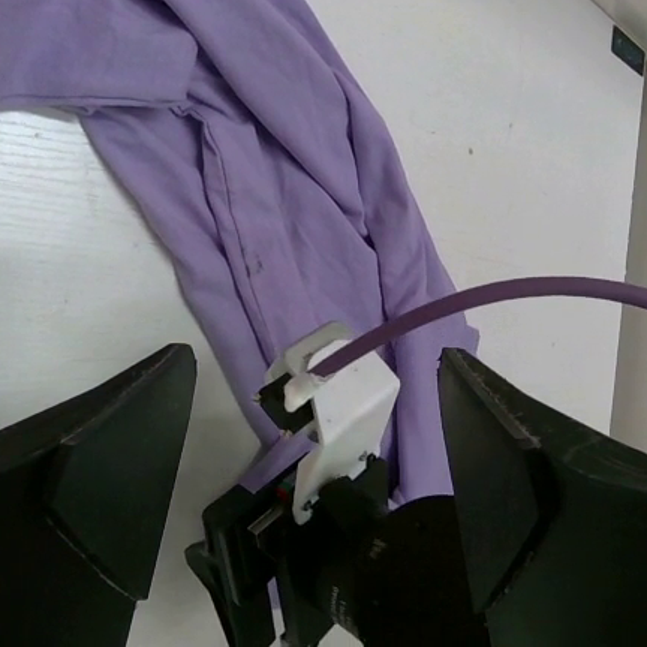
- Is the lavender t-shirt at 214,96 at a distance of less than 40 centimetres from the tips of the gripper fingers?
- Yes
